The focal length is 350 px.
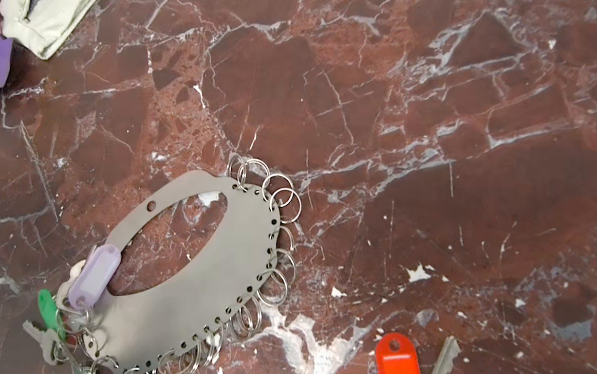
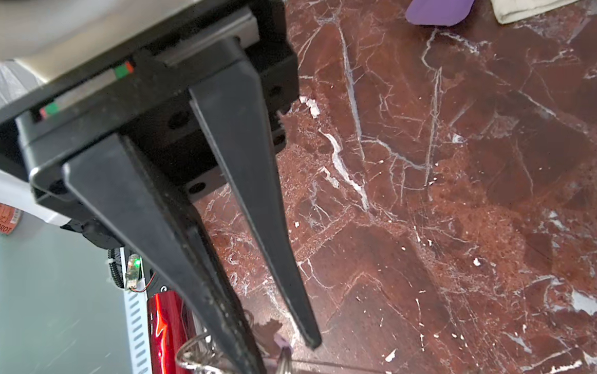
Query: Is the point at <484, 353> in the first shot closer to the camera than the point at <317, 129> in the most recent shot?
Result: Yes.
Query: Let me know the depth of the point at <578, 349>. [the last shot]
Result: Approx. 28.4 cm.
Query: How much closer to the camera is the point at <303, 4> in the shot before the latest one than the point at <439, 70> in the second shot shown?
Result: 11.7 cm.
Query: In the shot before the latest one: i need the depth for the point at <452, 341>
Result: Approx. 19.6 cm.
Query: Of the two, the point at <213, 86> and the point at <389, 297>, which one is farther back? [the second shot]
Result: The point at <389, 297>.
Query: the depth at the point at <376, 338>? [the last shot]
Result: Approx. 34.2 cm.
